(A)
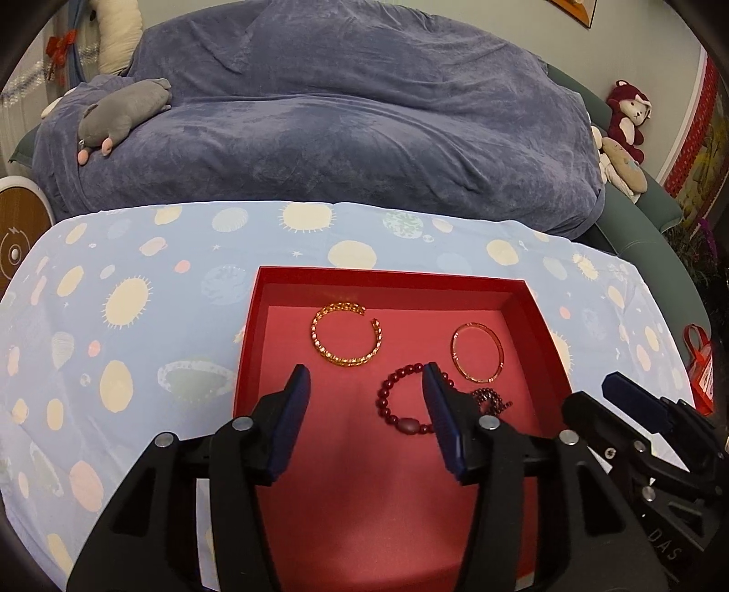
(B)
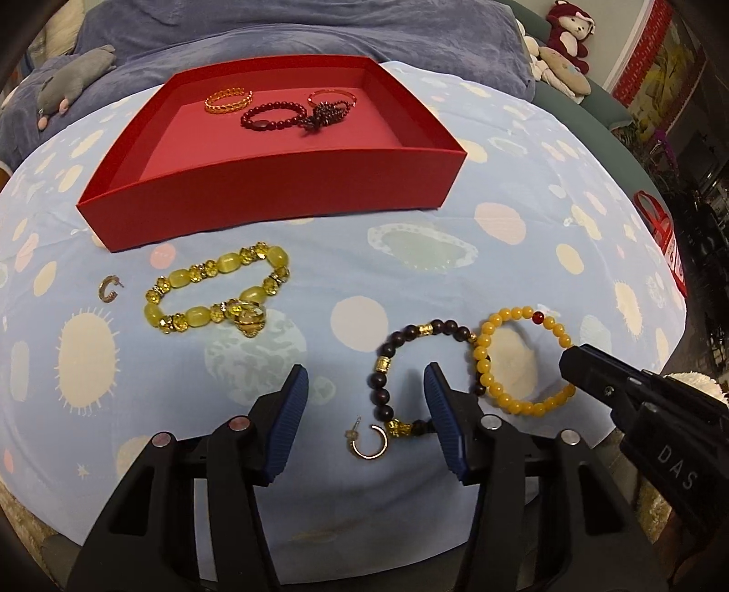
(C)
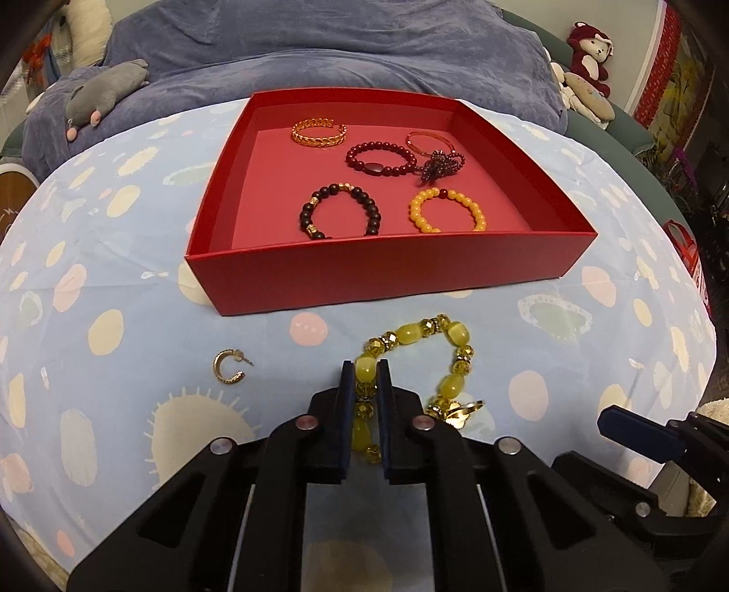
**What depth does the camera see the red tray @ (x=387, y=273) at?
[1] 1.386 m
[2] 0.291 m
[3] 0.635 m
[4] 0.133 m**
[4] 0.133 m

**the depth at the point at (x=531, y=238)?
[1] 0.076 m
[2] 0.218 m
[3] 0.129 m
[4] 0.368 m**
[3] 0.129 m

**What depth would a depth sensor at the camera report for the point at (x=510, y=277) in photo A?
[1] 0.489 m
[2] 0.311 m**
[2] 0.311 m

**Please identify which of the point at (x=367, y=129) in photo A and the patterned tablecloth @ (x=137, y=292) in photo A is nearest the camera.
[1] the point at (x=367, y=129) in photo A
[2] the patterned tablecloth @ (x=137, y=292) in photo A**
[2] the patterned tablecloth @ (x=137, y=292) in photo A

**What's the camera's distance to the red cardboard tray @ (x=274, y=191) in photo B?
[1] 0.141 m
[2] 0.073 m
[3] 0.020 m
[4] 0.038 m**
[1] 0.141 m

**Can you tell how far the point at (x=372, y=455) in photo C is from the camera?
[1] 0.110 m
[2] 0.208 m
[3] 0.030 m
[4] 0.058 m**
[1] 0.110 m

